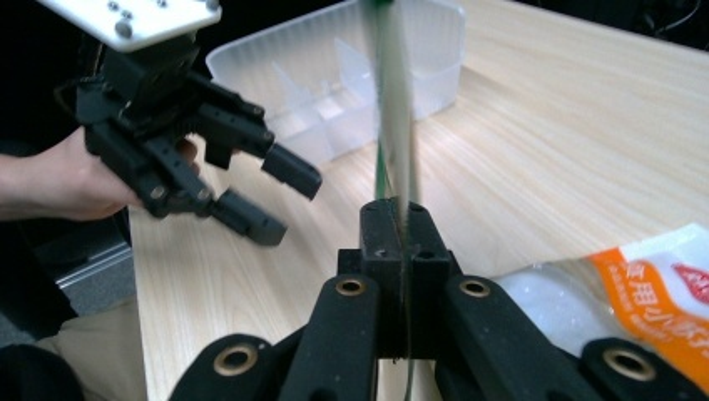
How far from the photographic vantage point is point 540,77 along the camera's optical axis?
403 mm

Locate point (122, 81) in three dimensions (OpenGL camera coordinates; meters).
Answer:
(-0.122, 0.064, -0.192)

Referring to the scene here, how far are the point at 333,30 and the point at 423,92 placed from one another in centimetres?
14.3

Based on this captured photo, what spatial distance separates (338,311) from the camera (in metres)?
0.06

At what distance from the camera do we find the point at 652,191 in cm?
27.2

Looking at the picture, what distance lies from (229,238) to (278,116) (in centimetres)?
18.4

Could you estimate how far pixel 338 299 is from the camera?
67 mm

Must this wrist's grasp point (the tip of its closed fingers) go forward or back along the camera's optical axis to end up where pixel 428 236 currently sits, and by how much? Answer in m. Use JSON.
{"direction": "back", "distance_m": 0.026}

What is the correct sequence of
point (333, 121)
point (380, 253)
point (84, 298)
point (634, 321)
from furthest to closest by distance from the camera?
point (84, 298) → point (333, 121) → point (634, 321) → point (380, 253)

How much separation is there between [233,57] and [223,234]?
19.3 centimetres

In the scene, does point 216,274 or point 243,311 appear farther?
point 216,274

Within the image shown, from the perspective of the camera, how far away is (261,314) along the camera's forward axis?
25.7 centimetres

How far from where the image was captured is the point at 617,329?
0.619 feet

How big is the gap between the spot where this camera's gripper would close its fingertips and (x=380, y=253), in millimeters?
32

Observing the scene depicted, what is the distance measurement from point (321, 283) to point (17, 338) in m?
1.28

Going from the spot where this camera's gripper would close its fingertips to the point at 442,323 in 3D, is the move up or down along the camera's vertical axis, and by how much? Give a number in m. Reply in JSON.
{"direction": "down", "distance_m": 0.017}

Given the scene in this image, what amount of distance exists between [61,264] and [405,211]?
1.50m

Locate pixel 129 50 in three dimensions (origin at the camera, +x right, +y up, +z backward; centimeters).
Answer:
(-10.9, 7.3, -17.5)

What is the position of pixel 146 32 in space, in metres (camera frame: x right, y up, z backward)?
(-0.102, 0.083, -0.177)

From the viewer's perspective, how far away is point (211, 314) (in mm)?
264

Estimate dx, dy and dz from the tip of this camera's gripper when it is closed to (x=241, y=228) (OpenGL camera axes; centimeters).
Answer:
(-7.2, -0.7, -9.3)

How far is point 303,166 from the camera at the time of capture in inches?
9.16

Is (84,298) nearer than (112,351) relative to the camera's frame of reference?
No

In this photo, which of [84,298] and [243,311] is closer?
[243,311]

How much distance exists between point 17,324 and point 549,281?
63.7 cm

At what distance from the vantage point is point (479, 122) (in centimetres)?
36.8

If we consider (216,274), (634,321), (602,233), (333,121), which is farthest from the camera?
(333,121)
